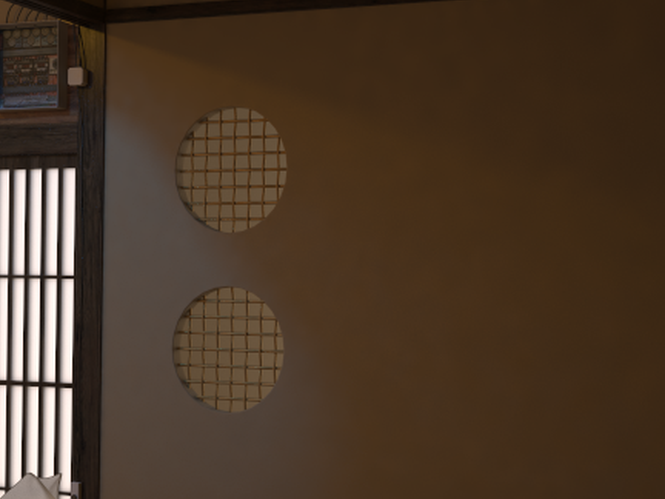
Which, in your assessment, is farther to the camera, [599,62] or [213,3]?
[213,3]

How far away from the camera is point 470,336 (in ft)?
13.8

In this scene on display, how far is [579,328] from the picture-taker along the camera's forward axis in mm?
4047

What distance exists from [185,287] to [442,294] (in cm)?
92

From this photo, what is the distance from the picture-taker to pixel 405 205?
4.31 metres

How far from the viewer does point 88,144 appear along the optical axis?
4820 millimetres

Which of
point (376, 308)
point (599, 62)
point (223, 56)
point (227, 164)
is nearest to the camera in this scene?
point (599, 62)

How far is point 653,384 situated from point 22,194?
3.92 m

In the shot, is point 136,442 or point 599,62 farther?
point 136,442

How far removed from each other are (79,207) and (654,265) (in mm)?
2026

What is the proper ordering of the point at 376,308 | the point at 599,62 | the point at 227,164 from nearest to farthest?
the point at 599,62 → the point at 376,308 → the point at 227,164

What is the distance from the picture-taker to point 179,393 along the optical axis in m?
4.63

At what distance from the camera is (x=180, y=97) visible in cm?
468

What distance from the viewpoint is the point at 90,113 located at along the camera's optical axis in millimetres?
4821

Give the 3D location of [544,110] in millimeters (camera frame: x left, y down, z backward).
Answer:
(-642, -422, -4128)

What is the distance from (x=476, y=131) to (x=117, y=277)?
1.38 metres

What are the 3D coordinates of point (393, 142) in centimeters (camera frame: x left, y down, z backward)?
(-19, -34, -434)

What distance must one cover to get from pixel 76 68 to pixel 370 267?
1.29 meters

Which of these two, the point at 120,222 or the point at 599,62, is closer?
the point at 599,62

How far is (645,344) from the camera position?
3958 millimetres

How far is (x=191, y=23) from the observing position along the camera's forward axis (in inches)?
184

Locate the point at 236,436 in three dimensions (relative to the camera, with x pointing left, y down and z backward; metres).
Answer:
(0.32, 0.62, -4.53)

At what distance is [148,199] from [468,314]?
4.00 ft
